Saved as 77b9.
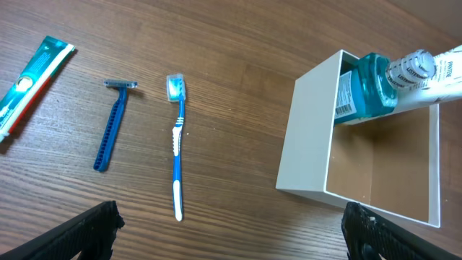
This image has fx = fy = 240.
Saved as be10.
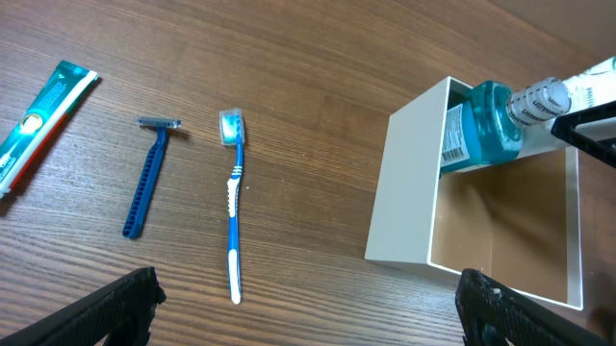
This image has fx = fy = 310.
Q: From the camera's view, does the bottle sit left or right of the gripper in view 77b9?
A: Right
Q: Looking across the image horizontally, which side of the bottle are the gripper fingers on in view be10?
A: Left
